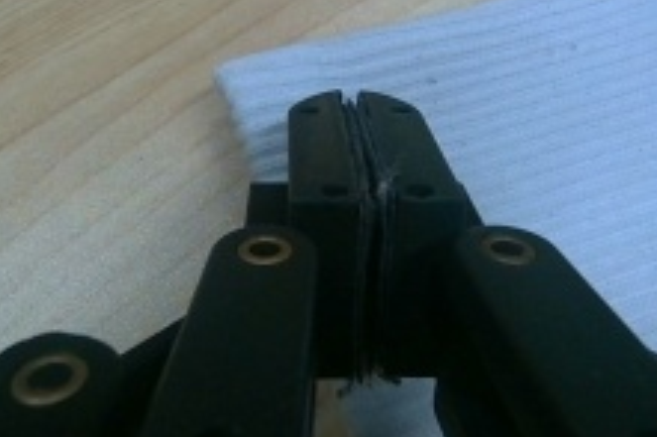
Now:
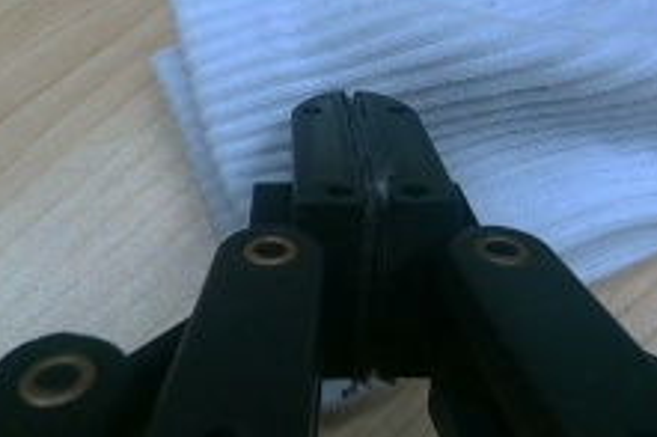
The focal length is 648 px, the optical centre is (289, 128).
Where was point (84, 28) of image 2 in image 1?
[130, 32]
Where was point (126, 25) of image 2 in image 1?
[176, 32]
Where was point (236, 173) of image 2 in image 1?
hidden
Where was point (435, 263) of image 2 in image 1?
on the gripper
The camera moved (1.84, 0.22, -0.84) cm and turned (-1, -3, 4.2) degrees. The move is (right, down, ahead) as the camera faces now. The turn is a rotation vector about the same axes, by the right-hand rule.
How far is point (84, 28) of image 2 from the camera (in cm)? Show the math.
Same point in image 1: (130, 32)
Lens distortion: small
With the camera's turn undone = (130, 32) rotated by (1, 3, -4.2) degrees = (158, 32)
Disparity in x = 158 - 84 = 74 px
Pixels from centre = 158 - 289 = -131 px
Depth = (focal length * move right - pixels from centre * move ahead) / disparity = (648 * 1.84 - (-131) * (-0.84)) / 74 = (1192.32 - 110.04) / 74 = 1082.28 / 74 = 14.6 cm
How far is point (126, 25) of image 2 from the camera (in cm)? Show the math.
Same point in image 1: (176, 32)
Lens distortion: small
With the camera's turn undone = (176, 32) rotated by (1, 3, -4.2) degrees = (203, 28)
Disparity in x = 203 - 126 = 77 px
Pixels from centre = 203 - 289 = -86 px
Depth = (focal length * move right - pixels from centre * move ahead) / disparity = (648 * 1.84 - (-86) * (-0.84)) / 77 = (1192.32 - 72.24) / 77 = 1120.08 / 77 = 14.5 cm
